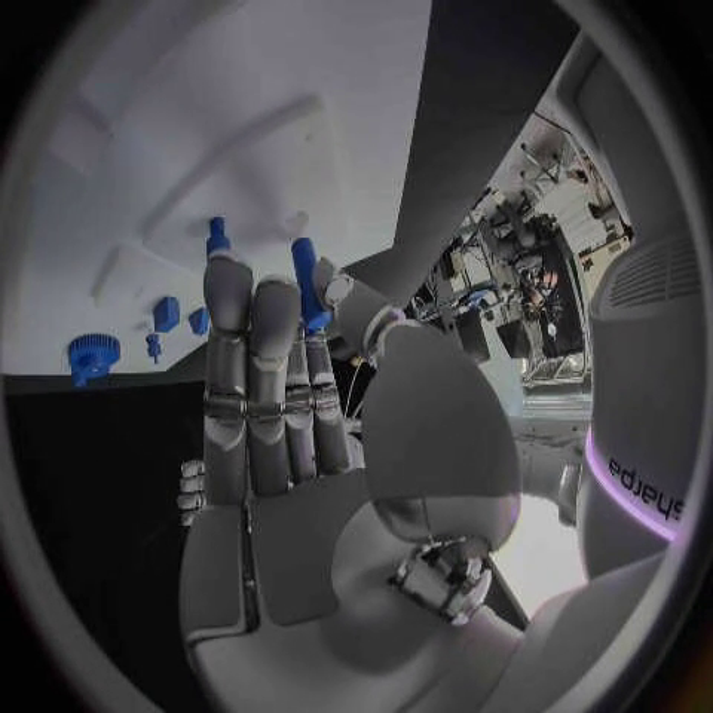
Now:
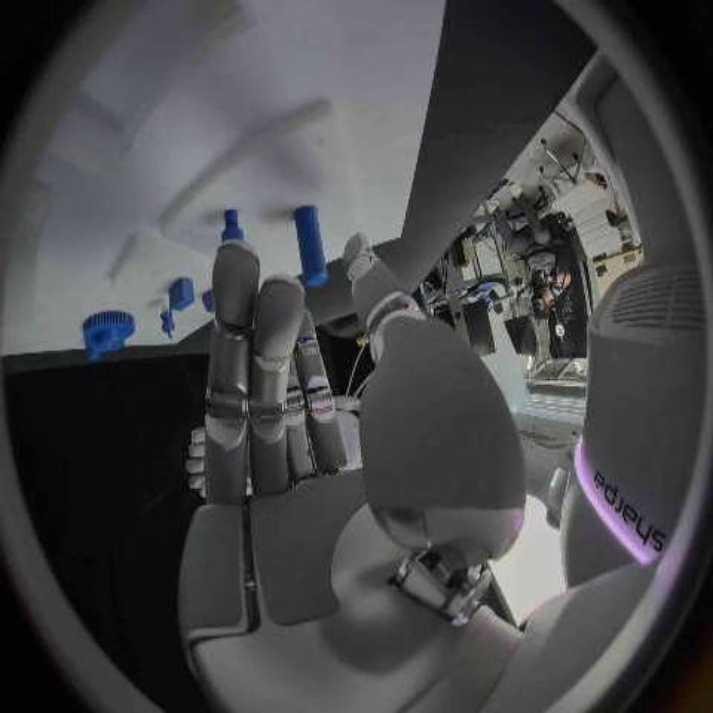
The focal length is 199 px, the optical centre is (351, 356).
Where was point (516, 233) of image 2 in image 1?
[502, 240]
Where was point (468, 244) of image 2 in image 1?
[456, 255]
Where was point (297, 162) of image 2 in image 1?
[286, 165]
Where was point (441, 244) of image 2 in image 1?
[431, 255]
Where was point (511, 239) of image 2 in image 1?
[498, 247]
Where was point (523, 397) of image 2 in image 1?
[521, 400]
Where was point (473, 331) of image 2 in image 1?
[466, 341]
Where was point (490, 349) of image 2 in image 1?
[485, 357]
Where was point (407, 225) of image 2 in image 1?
[398, 235]
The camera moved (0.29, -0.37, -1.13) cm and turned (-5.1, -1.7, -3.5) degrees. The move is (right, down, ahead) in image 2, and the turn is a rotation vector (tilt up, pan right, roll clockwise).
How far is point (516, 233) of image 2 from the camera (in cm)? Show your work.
In image 1: (502, 240)
Lens distortion: too large to triangulate
Depth by eye ≈ 141.7 cm
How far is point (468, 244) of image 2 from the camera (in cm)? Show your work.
In image 1: (456, 255)
Lens distortion: too large to triangulate
Depth by eye ≈ 105.4 cm
